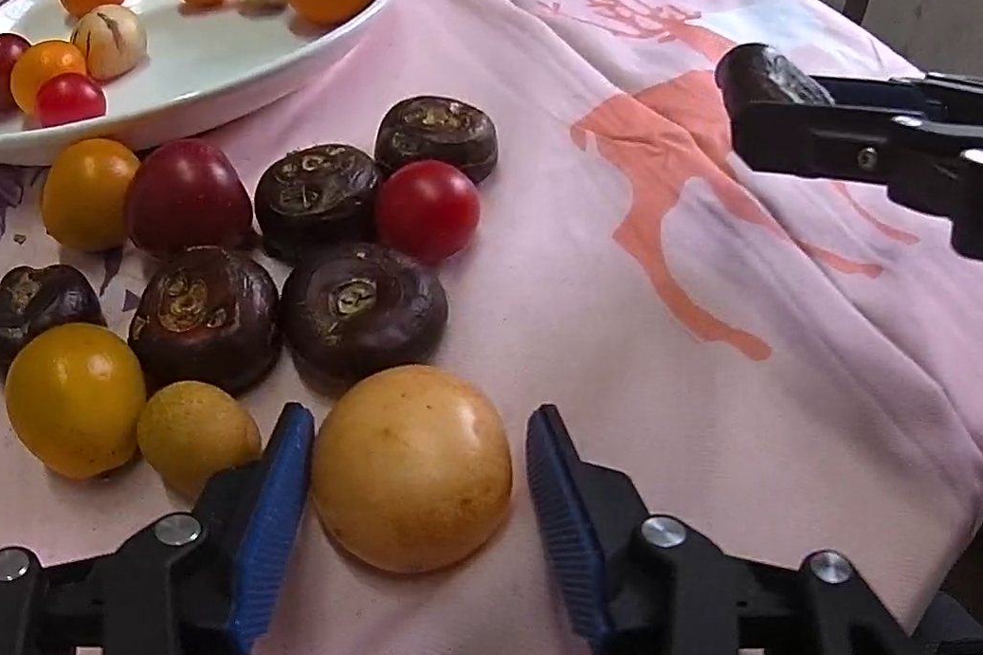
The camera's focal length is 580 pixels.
How far should the jaws open to grab the yellow-orange fruit? In mm, please. Around 40 millimetres across.
Straight-line distance, the desk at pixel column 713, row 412 to the yellow-orange fruit at pixel column 411, row 471? In mm, please. Close to 78 millimetres.
How far is the yellow-orange fruit from where the picture was taken? In mm, please. Its depth is about 101 millimetres.
Estimate depth: the desk. In mm, please. I'd estimate 128 millimetres.
